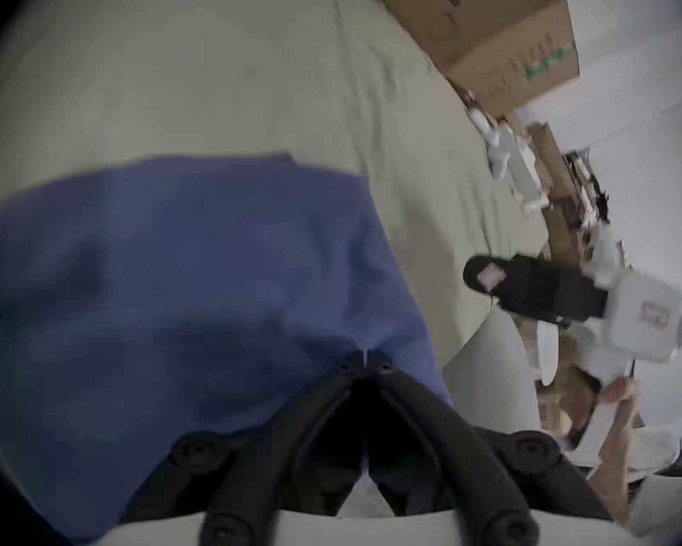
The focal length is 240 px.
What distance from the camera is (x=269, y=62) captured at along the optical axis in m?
0.128

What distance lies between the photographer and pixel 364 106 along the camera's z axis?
6.49 inches

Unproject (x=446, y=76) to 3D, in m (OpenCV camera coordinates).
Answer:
(0.196, -0.381, 0.326)

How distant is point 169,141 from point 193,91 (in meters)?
0.042

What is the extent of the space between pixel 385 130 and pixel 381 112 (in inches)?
0.85

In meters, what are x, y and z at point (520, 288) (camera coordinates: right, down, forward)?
(0.129, 0.013, 0.141)

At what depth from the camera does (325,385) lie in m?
0.083

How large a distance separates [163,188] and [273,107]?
0.276 ft

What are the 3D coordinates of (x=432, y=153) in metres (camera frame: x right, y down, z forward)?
(0.090, -0.120, 0.208)

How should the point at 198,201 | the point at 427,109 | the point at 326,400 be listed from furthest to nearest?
the point at 427,109
the point at 198,201
the point at 326,400

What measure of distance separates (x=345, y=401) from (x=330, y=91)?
0.201 metres

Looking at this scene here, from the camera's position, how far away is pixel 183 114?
0.096 metres

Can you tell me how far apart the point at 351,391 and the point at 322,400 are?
13 mm

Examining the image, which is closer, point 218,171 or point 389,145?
point 218,171

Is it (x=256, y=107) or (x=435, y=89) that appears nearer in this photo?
(x=256, y=107)

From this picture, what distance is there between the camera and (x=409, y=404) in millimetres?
68

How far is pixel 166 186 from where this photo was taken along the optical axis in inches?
3.60

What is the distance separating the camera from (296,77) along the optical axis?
0.452 feet

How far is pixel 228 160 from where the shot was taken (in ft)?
0.357

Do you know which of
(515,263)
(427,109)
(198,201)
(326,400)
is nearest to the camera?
(326,400)

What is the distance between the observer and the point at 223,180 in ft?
0.349

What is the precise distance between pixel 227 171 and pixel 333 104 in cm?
10.0

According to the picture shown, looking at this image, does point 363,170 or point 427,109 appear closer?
point 363,170
